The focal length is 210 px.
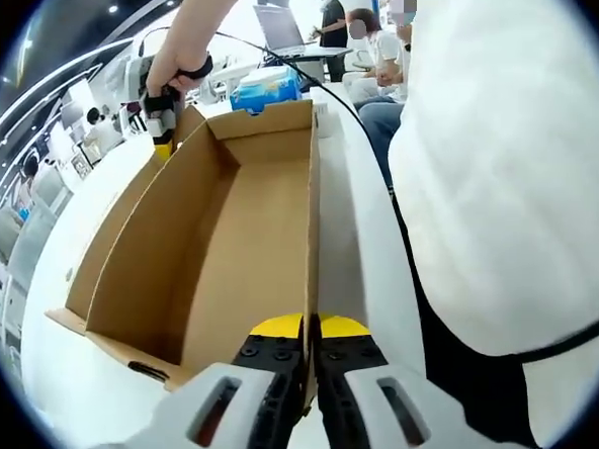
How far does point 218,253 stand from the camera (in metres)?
0.216

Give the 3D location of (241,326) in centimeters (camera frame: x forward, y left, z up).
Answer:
(16.5, 5.0, -8.7)

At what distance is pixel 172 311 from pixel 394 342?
0.206 m

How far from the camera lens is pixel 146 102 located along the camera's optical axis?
0.660ft

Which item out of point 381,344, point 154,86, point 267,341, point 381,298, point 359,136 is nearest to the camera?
point 267,341

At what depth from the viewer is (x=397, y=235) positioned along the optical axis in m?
0.202

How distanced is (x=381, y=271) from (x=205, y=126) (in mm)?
286

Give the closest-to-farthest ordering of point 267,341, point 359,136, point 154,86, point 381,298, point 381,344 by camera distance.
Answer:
1. point 267,341
2. point 381,344
3. point 381,298
4. point 154,86
5. point 359,136

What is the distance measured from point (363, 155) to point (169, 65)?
0.993ft

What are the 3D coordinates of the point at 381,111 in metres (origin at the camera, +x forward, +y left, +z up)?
(0.733, -0.330, 0.455)

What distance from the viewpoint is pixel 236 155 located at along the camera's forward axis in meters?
0.303

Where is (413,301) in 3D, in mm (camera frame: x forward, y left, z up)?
(156, -97, -67)

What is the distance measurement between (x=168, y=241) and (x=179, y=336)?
3.78 inches

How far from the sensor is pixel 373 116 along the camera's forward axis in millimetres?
743

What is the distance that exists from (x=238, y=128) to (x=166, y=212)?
6.05 inches

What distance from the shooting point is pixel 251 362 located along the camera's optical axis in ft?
0.207

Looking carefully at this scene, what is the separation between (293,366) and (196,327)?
14.6 cm

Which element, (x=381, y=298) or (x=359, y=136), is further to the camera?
(x=359, y=136)

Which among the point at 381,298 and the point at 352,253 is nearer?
the point at 381,298

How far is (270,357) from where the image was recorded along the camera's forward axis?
2.66 inches

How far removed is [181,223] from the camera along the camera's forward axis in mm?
215

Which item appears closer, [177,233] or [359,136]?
[177,233]

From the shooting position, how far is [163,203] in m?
0.186
